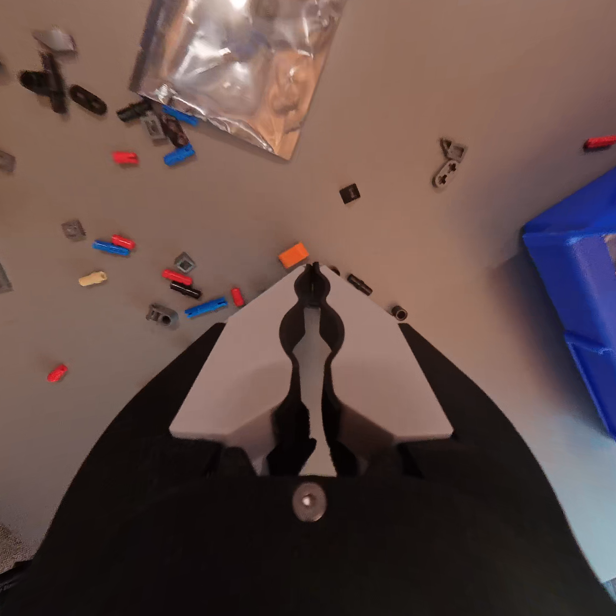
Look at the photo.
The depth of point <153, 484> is 5.7 centimetres.
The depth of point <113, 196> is 15.6 centimetres.
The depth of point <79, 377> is 18.5 centimetres.
